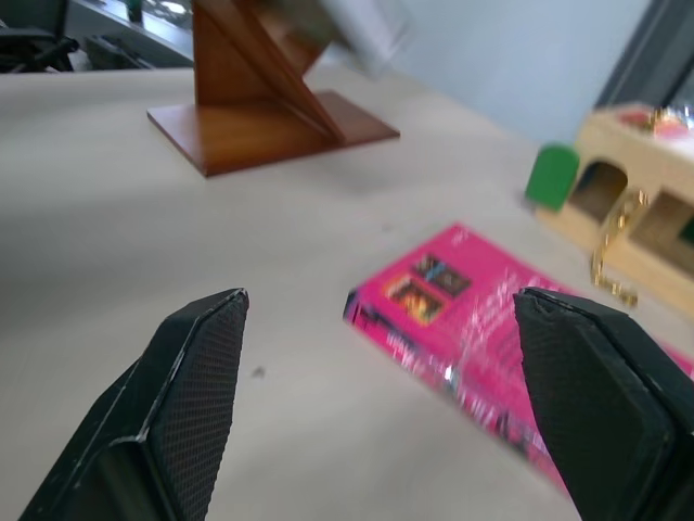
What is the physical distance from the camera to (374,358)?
0.882 feet

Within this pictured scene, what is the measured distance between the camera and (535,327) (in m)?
0.092

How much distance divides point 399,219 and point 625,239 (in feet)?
0.676

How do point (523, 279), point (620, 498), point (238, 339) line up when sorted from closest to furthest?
point (620, 498)
point (238, 339)
point (523, 279)

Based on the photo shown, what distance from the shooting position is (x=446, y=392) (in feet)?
0.824

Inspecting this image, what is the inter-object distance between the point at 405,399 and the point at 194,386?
197mm

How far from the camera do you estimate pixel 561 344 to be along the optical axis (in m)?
0.080

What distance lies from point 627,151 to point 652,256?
95 mm

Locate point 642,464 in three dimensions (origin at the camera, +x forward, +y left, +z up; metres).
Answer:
(0.059, -0.042, -0.028)

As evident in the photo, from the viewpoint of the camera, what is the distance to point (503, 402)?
0.233m

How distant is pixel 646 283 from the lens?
378 millimetres

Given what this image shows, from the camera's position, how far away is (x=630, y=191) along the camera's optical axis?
0.375 m

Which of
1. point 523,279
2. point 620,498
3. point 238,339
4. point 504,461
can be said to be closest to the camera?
point 620,498

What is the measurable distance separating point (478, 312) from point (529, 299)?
0.638ft

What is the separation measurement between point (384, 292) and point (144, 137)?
297 mm

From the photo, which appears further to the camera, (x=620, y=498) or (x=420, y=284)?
(x=420, y=284)

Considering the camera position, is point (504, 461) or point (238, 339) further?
point (504, 461)

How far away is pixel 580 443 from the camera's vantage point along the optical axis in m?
0.072

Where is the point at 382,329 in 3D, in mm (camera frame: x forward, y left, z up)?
(269, -26, -43)

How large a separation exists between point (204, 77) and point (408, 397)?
1.254 ft

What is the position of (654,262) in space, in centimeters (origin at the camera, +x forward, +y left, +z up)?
(37.1, -27.5, -0.1)

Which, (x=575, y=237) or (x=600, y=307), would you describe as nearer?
(x=600, y=307)

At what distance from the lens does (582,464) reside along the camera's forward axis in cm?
7.2
